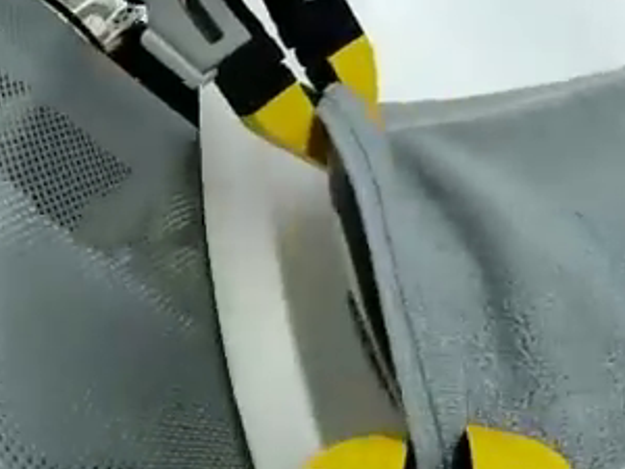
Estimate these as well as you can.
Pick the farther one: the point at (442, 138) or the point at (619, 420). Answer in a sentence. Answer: In terms of distance to the camera, between the point at (442, 138) and the point at (619, 420) the larger belongs to the point at (442, 138).
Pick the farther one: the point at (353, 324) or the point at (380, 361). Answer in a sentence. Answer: In terms of distance to the camera, between the point at (353, 324) and the point at (380, 361) the larger belongs to the point at (353, 324).
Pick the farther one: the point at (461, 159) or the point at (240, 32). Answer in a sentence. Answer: In terms of distance to the camera, between the point at (461, 159) and the point at (240, 32) the larger belongs to the point at (461, 159).
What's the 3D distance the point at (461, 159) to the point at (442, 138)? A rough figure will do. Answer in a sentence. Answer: The segment joining the point at (461, 159) and the point at (442, 138) has a length of 2 centimeters.
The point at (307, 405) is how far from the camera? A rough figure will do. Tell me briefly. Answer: The scene depth at the point at (307, 405) is 17 centimeters.
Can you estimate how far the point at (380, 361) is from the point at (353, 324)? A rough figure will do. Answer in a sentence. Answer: The point at (353, 324) and the point at (380, 361) are 3 centimeters apart.
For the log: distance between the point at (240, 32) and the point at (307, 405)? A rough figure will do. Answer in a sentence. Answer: The segment joining the point at (240, 32) and the point at (307, 405) has a length of 14 centimeters.
